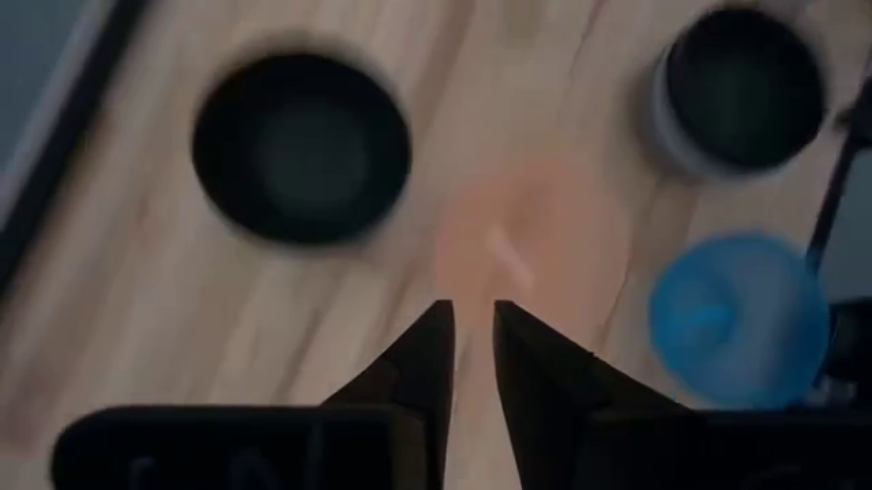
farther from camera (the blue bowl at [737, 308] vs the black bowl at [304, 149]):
the blue bowl
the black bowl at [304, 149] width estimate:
160 mm
